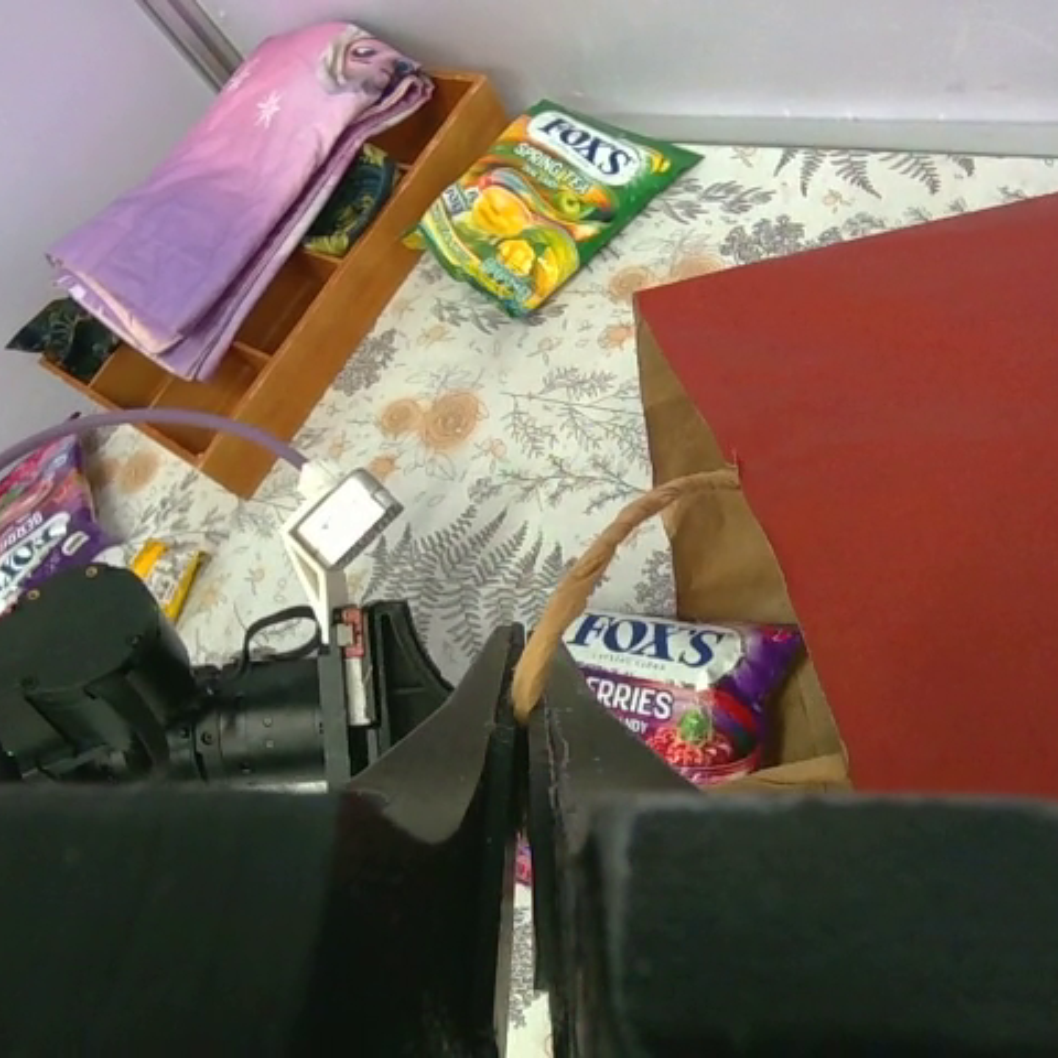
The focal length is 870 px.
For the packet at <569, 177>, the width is 14.7 cm.
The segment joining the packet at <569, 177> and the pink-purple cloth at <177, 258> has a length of 28.3 cm.
